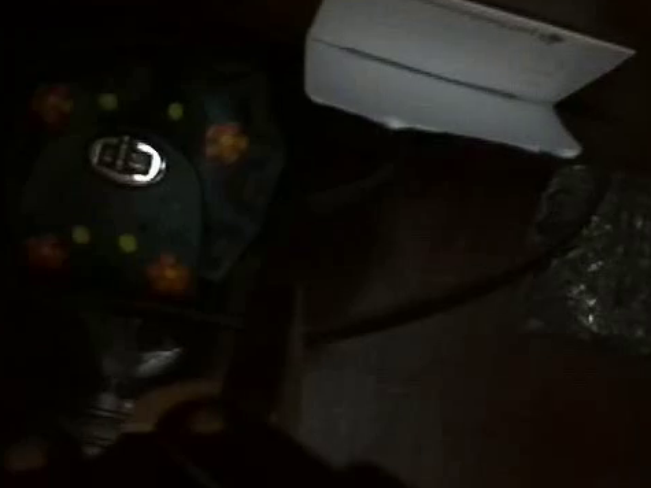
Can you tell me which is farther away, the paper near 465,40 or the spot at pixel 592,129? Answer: The spot at pixel 592,129, it's more distant.
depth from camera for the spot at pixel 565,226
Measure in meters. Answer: It's 0.455 m away.
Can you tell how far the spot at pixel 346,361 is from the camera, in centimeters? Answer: Close to 47.8 cm.
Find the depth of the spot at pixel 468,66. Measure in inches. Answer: Depth: 13.1 in.
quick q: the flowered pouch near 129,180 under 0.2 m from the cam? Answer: no
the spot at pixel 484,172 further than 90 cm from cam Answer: no
